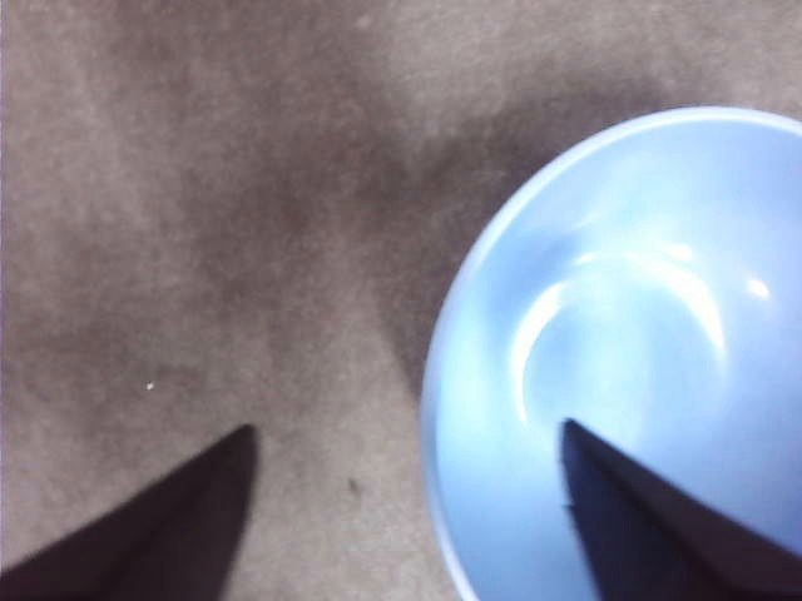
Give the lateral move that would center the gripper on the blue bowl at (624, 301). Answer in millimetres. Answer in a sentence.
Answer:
The side offset from the fingertips to the blue bowl at (624, 301) works out to 63 millimetres to the right.
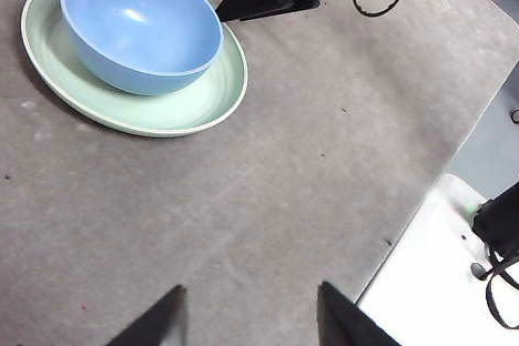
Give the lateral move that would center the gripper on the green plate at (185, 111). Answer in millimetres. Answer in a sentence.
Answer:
The side offset from the fingertips to the green plate at (185, 111) works out to 64 millimetres to the left.
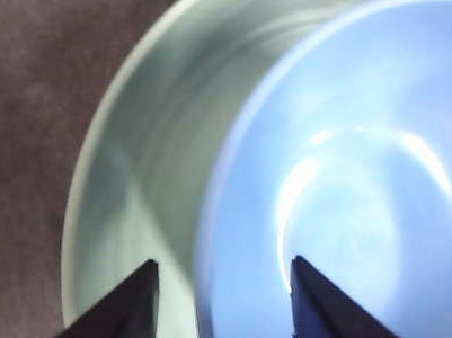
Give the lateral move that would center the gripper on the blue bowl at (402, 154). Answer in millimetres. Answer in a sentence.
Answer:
The side offset from the fingertips to the blue bowl at (402, 154) works out to 59 millimetres to the right.
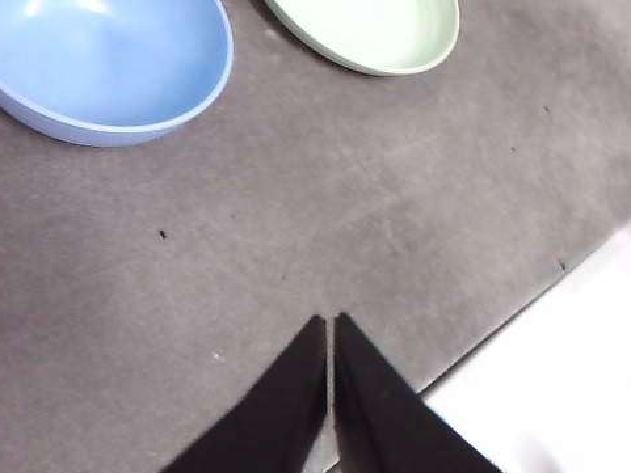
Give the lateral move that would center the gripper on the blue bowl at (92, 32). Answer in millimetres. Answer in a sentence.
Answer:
The side offset from the fingertips to the blue bowl at (92, 32) works out to 140 millimetres to the left.
